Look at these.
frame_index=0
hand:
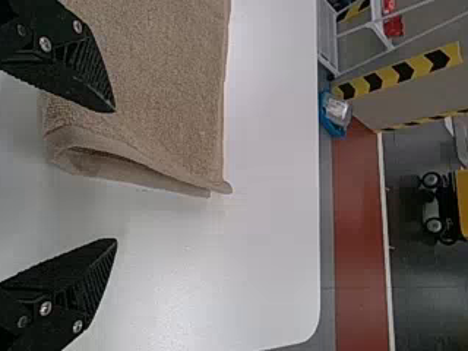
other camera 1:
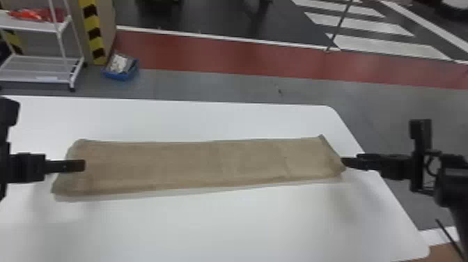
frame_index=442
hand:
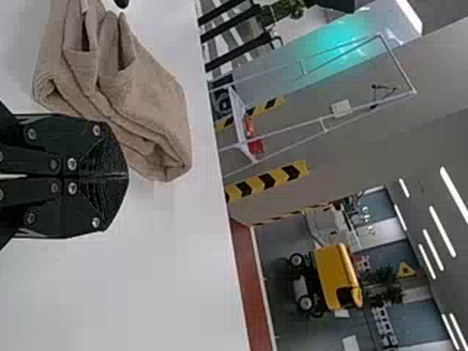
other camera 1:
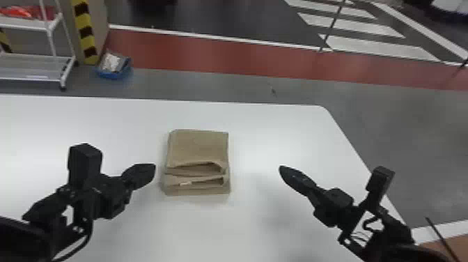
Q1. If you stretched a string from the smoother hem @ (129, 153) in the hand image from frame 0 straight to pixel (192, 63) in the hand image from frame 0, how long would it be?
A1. ~0.129 metres

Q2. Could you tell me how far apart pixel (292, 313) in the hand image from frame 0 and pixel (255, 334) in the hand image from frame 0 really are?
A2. Around 0.065 metres, point to point.

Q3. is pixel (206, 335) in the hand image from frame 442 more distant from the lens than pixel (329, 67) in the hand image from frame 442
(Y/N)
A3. N

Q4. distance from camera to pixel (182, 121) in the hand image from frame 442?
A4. Somewhere near 0.408 metres.

